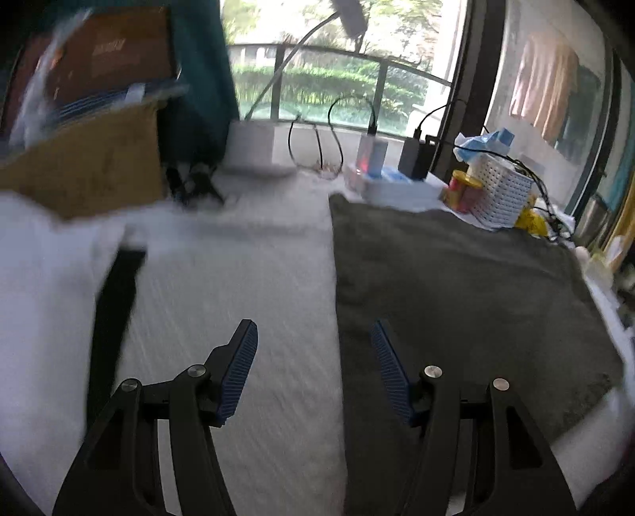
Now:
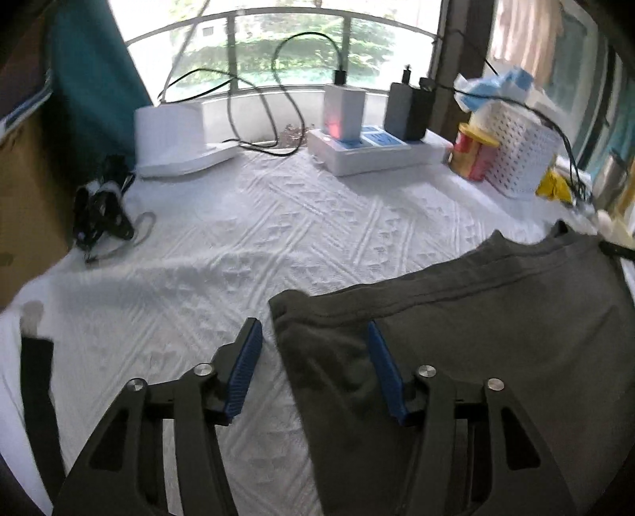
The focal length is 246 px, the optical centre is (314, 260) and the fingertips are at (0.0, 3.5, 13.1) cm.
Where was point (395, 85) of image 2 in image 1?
[409, 139]
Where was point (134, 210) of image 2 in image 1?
[221, 189]
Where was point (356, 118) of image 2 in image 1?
[379, 161]
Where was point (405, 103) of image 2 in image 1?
[414, 153]
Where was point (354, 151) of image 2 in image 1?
[376, 182]
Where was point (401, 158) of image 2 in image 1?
[408, 191]
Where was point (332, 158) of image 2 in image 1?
[360, 185]
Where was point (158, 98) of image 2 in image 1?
[246, 116]
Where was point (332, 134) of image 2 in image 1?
[362, 169]
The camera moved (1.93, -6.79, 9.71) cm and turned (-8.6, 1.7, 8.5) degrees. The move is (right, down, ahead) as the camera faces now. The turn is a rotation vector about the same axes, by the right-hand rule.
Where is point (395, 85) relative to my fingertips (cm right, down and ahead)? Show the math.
Same point in image 1: (409, 139)
Lens distortion: too large to triangulate
Depth by eye ≈ 20.6 cm
Right of the camera ≈ 8.8 cm
Down from the camera ≈ -18.9 cm
From the fingertips = (right, down, depth) - fingertips = (8.8, -18.9, 20.6) - (0.0, 3.5, 13.1) = (8.8, -22.4, 7.5) cm
Between the fingers? no
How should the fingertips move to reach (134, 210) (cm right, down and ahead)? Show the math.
Same point in image 1: (221, 189)
Lens distortion: too large to triangulate
Depth by eye ≈ 17.5 cm
Right of the camera ≈ -16.3 cm
Down from the camera ≈ -4.5 cm
From the fingertips = (right, down, depth) - fingertips = (-16.3, -4.5, 17.5) - (0.0, 3.5, 13.1) = (-16.3, -8.0, 4.4) cm
Between the fingers? no
